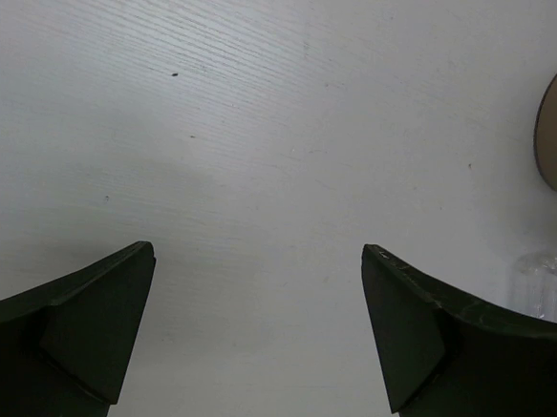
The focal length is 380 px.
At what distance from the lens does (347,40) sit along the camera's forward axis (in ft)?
0.988

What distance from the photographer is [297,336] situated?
0.342 m

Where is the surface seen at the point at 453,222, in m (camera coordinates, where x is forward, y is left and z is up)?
(0.385, -0.178, -0.015)

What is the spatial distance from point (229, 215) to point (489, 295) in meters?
0.323

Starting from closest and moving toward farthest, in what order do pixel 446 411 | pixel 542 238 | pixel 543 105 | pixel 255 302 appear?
pixel 446 411, pixel 255 302, pixel 543 105, pixel 542 238

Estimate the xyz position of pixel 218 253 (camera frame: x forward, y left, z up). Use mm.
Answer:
(297, 48, -36)

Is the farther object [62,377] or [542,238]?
[542,238]

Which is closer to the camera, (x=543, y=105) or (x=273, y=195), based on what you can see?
(x=273, y=195)

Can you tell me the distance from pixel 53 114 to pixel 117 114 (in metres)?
0.038

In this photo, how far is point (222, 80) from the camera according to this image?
0.891 feet

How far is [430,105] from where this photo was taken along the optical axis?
0.344 metres

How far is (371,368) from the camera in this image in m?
0.385

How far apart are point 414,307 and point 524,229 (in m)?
0.414

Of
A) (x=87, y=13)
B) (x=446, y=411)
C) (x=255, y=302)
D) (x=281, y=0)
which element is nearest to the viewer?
(x=446, y=411)

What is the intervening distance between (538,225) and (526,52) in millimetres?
193

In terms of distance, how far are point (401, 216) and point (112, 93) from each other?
0.267m

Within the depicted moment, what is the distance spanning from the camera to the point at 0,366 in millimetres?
66

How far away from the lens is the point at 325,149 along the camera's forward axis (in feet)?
1.028

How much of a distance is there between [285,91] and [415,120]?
12.9 centimetres

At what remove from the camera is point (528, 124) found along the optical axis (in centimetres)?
39.6

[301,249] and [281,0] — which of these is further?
[301,249]

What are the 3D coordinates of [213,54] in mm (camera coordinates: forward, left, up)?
(266, 46, 110)

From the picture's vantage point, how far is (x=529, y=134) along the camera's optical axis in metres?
0.400
